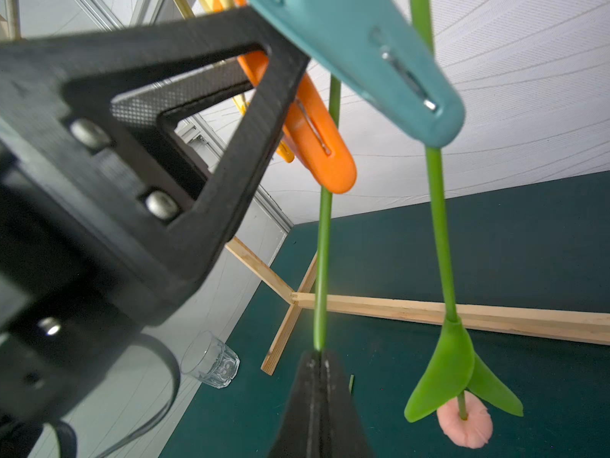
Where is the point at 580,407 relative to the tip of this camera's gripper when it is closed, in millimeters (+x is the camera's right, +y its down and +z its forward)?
(256, 108, 141)

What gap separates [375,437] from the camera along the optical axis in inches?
12.76

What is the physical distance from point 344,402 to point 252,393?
1.653 feet

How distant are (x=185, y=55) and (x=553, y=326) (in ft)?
1.239

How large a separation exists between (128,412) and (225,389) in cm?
21.9

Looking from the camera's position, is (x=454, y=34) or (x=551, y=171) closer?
(x=454, y=34)

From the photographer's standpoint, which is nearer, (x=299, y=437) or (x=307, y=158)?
(x=299, y=437)

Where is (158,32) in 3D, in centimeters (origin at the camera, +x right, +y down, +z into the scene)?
(-3.6, -4.5, 6.3)

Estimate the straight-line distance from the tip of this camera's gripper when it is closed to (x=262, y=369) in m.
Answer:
0.451

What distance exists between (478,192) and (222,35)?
1.843 feet

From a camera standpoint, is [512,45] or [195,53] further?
[512,45]

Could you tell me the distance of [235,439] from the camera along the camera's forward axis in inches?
17.65

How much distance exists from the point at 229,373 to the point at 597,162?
2.373 ft

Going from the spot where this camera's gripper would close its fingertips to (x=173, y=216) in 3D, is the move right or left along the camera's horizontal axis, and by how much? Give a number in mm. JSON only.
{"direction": "left", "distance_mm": 36}

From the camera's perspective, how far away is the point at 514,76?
1.167 ft

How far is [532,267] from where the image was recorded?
33.9 cm

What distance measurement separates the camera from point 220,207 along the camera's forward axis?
6.9 cm

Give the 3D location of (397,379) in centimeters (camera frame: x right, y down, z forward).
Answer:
(12.8, 19.1, 35.2)

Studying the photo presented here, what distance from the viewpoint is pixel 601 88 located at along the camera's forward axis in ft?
1.043

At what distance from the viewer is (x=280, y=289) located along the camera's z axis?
1.748ft

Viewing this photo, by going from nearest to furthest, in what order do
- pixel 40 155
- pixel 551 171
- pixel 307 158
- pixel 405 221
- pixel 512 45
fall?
pixel 40 155 < pixel 307 158 < pixel 512 45 < pixel 551 171 < pixel 405 221

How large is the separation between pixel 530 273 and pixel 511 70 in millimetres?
267

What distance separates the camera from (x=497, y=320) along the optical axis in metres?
0.296

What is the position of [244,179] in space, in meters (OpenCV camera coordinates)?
(-0.016, -0.013, 0.071)

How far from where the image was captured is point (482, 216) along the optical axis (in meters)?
0.442

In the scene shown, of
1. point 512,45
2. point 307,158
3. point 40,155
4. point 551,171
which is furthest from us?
point 551,171

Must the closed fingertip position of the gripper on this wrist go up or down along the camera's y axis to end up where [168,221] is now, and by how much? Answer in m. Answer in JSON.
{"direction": "up", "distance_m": 0.051}
